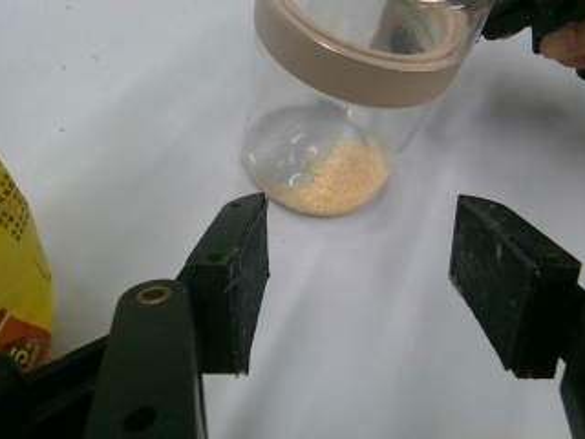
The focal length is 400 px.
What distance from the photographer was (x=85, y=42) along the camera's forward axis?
229 millimetres

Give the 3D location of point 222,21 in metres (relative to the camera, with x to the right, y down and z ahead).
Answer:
(-0.045, -0.129, 0.260)

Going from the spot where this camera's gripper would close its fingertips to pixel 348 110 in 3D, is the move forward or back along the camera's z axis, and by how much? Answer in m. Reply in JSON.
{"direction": "forward", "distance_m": 0.043}

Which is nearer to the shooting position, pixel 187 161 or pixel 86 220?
pixel 86 220

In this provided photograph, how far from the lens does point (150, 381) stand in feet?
0.18

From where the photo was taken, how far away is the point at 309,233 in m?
0.19

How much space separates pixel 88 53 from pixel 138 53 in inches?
0.99

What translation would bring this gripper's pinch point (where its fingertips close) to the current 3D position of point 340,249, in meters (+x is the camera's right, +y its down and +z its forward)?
(0.005, 0.012, 0.080)

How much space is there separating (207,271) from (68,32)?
22.3 centimetres

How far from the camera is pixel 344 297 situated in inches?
7.03

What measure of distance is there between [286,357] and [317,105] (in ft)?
0.33

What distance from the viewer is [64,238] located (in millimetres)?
171

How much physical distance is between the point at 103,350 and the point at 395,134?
0.14 m

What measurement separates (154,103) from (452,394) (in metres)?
0.20

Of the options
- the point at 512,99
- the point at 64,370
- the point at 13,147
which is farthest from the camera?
the point at 512,99

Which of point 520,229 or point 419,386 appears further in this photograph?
point 419,386

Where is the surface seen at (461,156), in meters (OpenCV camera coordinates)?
(0.104, -0.039, 0.237)

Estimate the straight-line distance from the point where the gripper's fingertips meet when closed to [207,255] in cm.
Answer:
4.8

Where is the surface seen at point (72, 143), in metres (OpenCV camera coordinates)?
(-0.104, -0.036, 0.195)

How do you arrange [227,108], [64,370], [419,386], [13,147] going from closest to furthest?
1. [64,370]
2. [419,386]
3. [13,147]
4. [227,108]

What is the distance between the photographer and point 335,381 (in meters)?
0.16

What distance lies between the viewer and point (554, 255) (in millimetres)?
70

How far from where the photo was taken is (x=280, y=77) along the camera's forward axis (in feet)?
0.51

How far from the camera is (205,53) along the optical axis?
242 mm

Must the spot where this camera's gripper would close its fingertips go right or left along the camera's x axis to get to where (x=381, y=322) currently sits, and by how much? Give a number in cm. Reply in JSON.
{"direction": "right", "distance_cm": 2.2}

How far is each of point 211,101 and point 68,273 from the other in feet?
0.38

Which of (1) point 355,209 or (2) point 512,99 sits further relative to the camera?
(2) point 512,99
